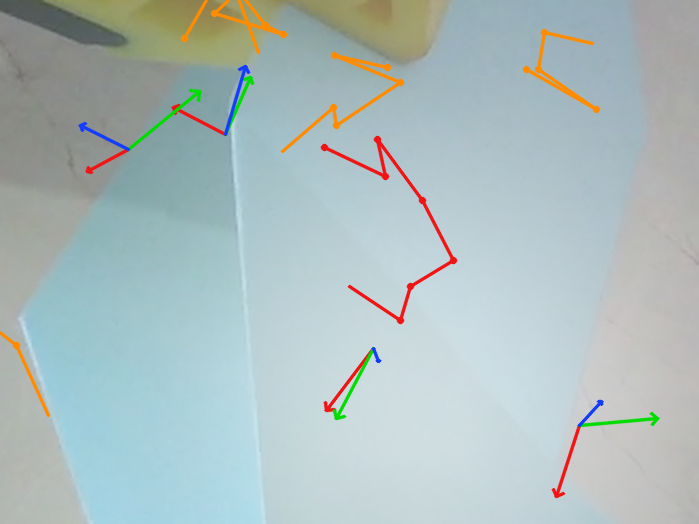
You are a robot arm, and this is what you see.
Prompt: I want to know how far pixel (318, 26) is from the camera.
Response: About 9.5 cm.

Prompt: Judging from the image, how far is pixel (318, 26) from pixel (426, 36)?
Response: About 1.2 cm, straight-line.

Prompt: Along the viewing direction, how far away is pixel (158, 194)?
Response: Depth: 15.8 cm.

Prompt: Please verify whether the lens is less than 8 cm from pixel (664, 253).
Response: no

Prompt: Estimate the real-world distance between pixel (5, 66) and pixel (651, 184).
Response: It comes to 14.2 cm.

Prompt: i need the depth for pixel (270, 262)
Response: 9.6 cm from the camera.

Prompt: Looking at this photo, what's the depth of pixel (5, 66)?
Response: Its depth is about 16.3 cm.

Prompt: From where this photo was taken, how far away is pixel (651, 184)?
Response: The camera is 19.7 cm from pixel (651, 184).

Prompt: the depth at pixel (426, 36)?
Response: Roughly 9.7 cm from the viewpoint.

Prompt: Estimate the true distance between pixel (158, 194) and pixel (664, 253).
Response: Roughly 11.0 cm in a straight line.

